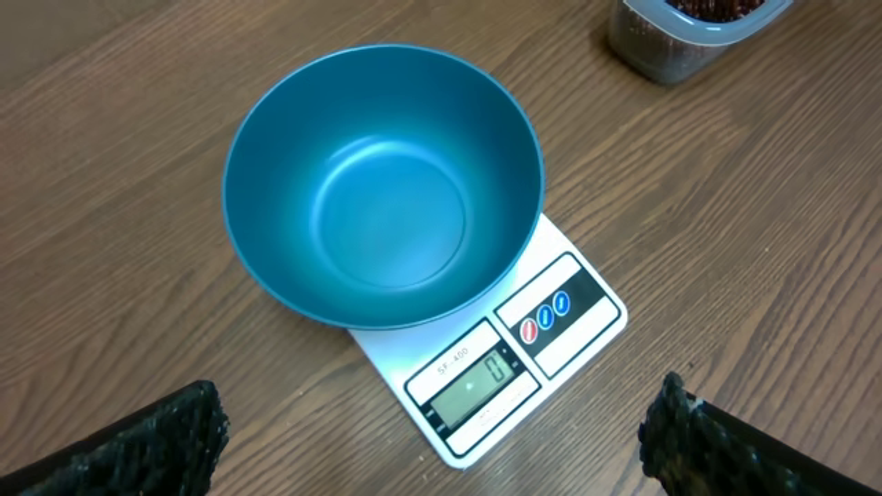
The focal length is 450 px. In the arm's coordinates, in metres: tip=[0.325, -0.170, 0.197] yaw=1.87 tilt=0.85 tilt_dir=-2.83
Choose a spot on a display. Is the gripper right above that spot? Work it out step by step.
Display: at (485, 378)
Going straight down, the gripper lands at: (441, 425)
Error right in the image: about 0.027 m
Error up in the image: about 0.027 m
Image right, in the arm's axes = (cos(yaw), sin(yaw)) = (cos(1.87), sin(1.87)) = (-0.295, 0.956)
Image up, in the arm's axes = (-sin(yaw), cos(yaw)) = (-0.956, -0.295)
Move = error right * image right + error up * image up = 0.027 * (-0.295, 0.956) + 0.027 * (-0.956, -0.295) = (-0.034, 0.018) m
New position = tip + move = (0.325, -0.170) + (-0.034, 0.018) = (0.291, -0.152) m
Distance to move = sqrt((-0.034)^2 + 0.018^2) = 0.038 m
Lined up (within 0.02 m)? 0.038 >= 0.02, so no
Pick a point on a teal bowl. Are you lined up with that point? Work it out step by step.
Teal bowl: at (383, 177)
Going straight down, the gripper lands at: (441, 425)
Error right in the image: about -0.041 m
Error up in the image: about 0.156 m
Image right, in the arm's axes = (cos(yaw), sin(yaw)) = (cos(1.87), sin(1.87)) = (-0.295, 0.956)
Image up, in the arm's axes = (-sin(yaw), cos(yaw)) = (-0.956, -0.295)
Move = error right * image right + error up * image up = -0.041 * (-0.295, 0.956) + 0.156 * (-0.956, -0.295) = (-0.137, -0.085) m
New position = tip + move = (0.325, -0.170) + (-0.137, -0.085) = (0.188, -0.255) m
Distance to move = sqrt((-0.137)^2 + (-0.085)^2) = 0.161 m
Lined up (within 0.02 m)? 0.161 >= 0.02, so no
